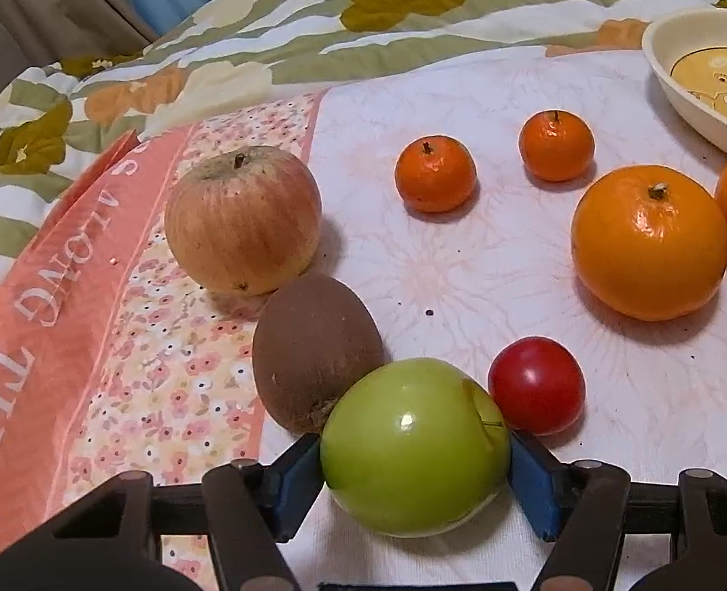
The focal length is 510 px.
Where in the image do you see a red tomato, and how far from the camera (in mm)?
[536,384], 147 mm

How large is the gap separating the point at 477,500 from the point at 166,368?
162 millimetres

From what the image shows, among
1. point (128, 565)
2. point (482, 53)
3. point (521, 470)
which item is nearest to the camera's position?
point (128, 565)

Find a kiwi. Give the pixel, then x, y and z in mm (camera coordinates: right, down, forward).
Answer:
(314, 360), at (-16, 21, 167)

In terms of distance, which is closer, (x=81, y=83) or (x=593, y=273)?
(x=593, y=273)

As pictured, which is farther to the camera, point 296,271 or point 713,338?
point 296,271

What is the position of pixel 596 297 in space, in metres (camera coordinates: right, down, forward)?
(0.084, 0.000, 0.172)

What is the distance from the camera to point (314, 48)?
808 millimetres

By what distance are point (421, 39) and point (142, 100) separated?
1.774 feet

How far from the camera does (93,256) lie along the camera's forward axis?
0.970 feet

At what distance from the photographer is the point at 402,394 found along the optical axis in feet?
0.416

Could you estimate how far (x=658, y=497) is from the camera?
0.284 ft

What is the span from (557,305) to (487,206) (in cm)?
6.6

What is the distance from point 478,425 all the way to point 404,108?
0.236 metres

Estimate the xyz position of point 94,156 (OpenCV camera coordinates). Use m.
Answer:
(-0.526, -0.275, 0.864)

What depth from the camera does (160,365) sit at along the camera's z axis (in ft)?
0.746

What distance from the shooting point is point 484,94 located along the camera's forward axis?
29.4cm

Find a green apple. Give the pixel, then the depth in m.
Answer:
(413, 442), 0.119 m

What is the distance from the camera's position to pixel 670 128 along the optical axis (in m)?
0.233

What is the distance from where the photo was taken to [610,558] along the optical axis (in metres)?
0.062
